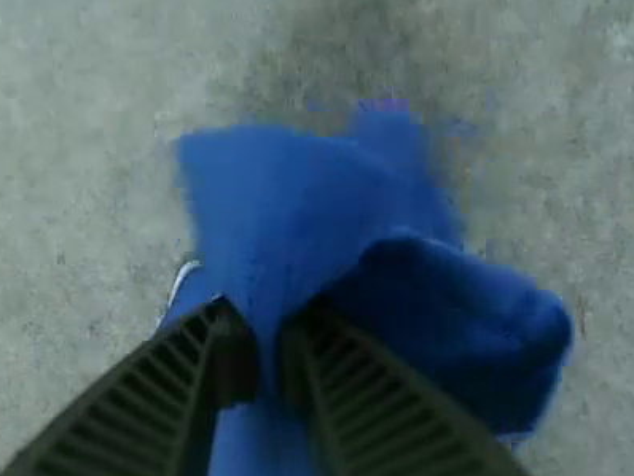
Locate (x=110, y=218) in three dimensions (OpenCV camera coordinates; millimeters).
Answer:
(-93, -9, 322)

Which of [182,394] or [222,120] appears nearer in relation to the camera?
[182,394]

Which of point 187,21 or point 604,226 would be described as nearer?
point 604,226

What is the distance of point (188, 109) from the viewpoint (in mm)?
324

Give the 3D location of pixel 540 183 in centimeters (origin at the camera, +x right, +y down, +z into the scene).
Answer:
(9.3, -2.3, 30.1)

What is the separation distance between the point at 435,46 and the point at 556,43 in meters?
0.051

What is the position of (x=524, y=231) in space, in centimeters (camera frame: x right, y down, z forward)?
(8.6, -0.3, 29.9)

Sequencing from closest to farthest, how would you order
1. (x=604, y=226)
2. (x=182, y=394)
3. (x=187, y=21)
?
(x=182, y=394), (x=604, y=226), (x=187, y=21)

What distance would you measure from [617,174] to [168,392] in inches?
9.66

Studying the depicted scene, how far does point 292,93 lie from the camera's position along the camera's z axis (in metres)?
0.319

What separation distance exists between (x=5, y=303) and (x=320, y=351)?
25.1 centimetres

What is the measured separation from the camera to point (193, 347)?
4.66 inches

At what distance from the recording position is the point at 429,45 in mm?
314

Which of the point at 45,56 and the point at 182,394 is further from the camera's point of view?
the point at 45,56

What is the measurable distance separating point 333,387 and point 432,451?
1.9cm

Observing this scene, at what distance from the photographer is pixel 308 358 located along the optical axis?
4.50 inches

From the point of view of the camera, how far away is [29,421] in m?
0.316

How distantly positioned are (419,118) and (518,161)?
4.5 cm

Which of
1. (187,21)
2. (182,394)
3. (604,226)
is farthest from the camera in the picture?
(187,21)

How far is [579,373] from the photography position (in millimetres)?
291

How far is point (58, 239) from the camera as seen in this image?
32.4cm

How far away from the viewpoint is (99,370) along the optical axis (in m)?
0.315

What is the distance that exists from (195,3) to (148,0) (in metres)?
0.023
